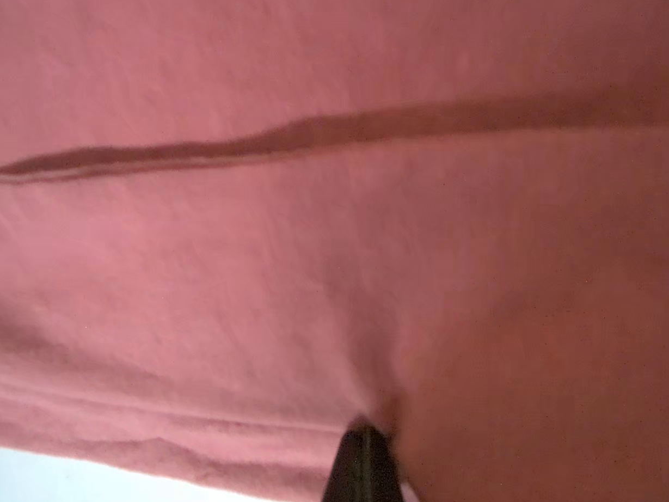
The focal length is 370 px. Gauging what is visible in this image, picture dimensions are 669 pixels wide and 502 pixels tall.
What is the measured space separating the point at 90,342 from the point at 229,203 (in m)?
0.058

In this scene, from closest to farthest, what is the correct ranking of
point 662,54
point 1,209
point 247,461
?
point 662,54
point 1,209
point 247,461

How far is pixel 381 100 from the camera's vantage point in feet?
0.232

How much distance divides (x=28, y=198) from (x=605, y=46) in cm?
12.7

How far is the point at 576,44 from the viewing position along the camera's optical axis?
6.5cm

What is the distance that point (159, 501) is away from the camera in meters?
0.143

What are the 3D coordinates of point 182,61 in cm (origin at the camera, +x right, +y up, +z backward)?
(-2.9, 3.5, -7.3)

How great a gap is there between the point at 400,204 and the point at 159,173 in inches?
2.02

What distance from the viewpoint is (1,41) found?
3.18 inches

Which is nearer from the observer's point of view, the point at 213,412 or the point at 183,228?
the point at 183,228

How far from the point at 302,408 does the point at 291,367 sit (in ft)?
0.039

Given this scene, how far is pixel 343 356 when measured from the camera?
0.303ft

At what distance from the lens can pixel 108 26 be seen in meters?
0.074

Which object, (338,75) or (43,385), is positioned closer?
(338,75)

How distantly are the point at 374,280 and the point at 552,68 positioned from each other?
0.178 ft

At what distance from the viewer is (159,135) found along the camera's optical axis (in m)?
0.078

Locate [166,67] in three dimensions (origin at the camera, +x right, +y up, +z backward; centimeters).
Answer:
(-3.3, 3.4, -7.4)

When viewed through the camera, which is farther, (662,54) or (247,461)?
(247,461)

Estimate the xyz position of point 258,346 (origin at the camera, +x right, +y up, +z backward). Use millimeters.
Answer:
(-20, -23, -98)

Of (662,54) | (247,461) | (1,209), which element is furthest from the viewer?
(247,461)

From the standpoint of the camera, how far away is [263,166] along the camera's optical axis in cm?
7.7

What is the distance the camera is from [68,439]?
144mm

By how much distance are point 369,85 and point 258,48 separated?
0.022 m
